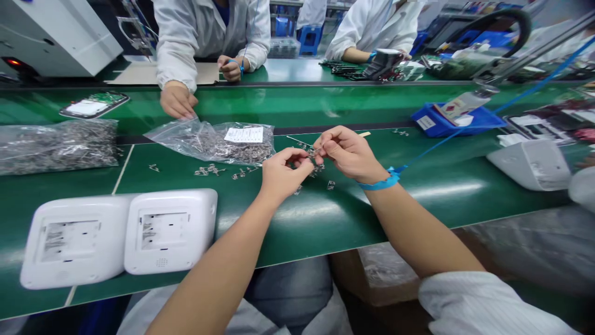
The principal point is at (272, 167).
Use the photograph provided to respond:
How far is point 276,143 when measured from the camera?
1.217 feet

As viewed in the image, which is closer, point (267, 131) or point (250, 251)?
point (250, 251)

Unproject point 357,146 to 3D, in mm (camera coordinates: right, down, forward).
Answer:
(126, -42, 216)

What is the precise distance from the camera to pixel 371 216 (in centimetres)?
29.2

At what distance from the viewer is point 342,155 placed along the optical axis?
0.228 metres

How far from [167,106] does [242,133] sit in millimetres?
178

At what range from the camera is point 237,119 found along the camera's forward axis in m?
1.046

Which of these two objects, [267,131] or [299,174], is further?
[267,131]

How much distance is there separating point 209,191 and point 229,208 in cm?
7.1

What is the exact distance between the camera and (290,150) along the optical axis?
232 mm

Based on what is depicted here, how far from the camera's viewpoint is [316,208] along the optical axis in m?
0.294

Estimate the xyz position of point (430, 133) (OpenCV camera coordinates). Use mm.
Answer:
(488, -142, 450)

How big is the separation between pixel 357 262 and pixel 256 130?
1.689ft

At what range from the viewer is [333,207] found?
296 mm

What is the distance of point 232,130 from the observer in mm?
343

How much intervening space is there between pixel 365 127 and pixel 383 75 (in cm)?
75.6

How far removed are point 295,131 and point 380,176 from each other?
26.0 cm

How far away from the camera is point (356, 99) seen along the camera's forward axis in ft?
3.473

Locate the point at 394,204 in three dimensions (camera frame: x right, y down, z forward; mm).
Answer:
(188, 74, 223)

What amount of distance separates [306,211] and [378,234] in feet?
0.468
